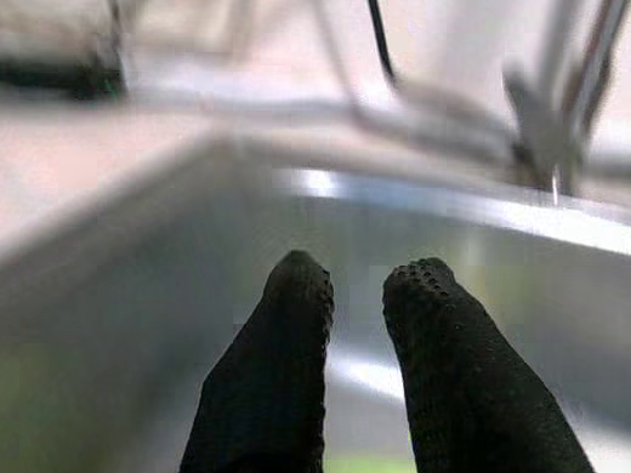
* **range to the surface at (490, 322):** 7.7 centimetres
* **range to the surface at (206, 228):** 32.7 centimetres
* **depth of the surface at (305, 319):** 7.8 centimetres
